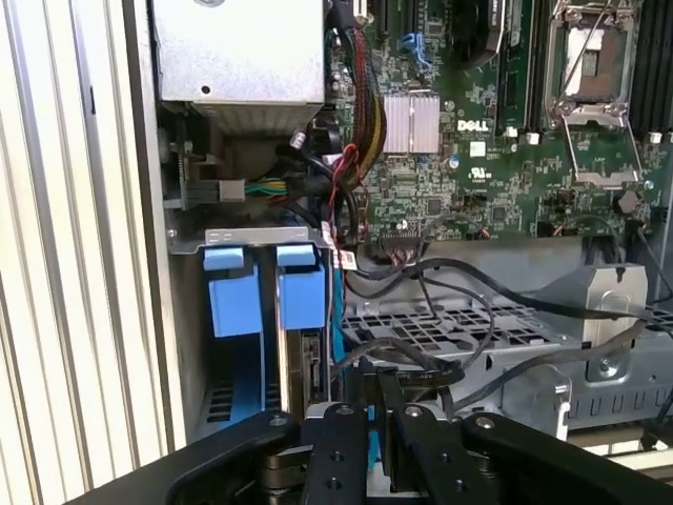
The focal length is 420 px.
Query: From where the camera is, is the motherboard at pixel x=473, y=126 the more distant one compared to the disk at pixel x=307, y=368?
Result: yes
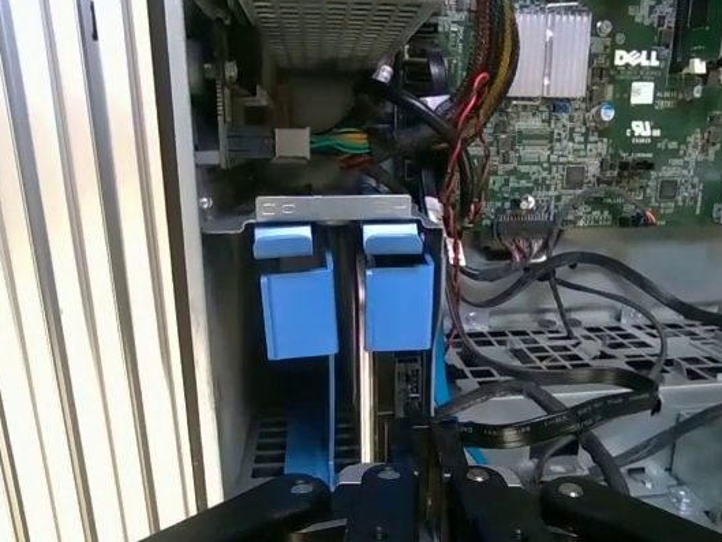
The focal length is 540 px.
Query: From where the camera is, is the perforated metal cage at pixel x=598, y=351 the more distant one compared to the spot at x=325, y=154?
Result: yes
